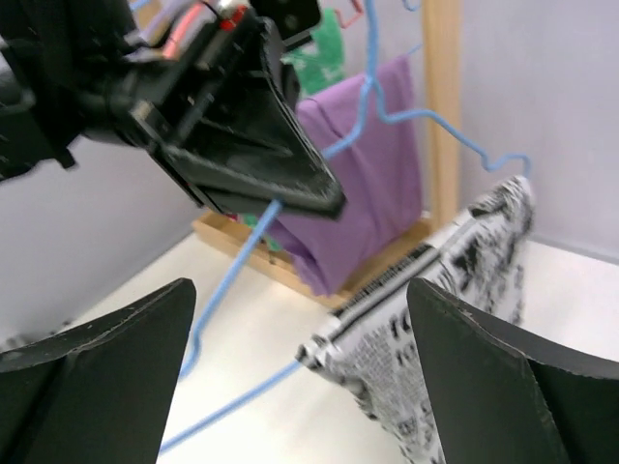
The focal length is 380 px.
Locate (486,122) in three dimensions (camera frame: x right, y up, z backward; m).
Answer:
(0.302, 0.193, -0.643)

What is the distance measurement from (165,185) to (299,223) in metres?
0.568

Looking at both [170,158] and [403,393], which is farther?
[403,393]

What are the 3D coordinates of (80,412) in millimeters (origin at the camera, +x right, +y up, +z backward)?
(-45, -35, -73)

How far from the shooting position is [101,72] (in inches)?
8.78

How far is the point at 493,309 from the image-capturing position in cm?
34.0

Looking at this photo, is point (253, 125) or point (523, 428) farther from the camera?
point (253, 125)

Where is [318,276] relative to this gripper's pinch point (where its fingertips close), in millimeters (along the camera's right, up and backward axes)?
(16, -35, -357)

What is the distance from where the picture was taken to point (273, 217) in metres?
0.180

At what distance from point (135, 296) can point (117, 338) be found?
0.780 m

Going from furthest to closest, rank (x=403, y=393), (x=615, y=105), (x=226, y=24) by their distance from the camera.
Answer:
(x=615, y=105) > (x=403, y=393) > (x=226, y=24)

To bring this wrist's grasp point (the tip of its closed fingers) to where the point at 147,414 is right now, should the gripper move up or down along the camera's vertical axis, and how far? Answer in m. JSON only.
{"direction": "down", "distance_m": 0.030}

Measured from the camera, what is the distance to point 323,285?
51.8cm

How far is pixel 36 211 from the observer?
720 millimetres

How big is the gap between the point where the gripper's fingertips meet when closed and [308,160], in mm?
58

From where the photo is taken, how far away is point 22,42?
0.213 metres

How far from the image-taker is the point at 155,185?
2.894 feet

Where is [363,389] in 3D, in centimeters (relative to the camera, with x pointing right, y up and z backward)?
(3.7, -10.5, -25.7)

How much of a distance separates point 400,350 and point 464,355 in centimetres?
17.9

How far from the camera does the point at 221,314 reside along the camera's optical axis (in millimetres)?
699

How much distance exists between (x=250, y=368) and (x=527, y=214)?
452mm

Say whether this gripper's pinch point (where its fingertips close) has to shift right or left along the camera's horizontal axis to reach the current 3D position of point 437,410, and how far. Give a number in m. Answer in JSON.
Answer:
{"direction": "right", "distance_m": 0.043}

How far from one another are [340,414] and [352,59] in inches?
23.07

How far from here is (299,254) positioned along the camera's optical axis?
477 mm

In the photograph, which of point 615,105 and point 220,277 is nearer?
point 615,105

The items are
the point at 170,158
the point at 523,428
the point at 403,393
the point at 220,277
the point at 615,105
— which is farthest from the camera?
the point at 220,277

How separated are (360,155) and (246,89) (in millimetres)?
294
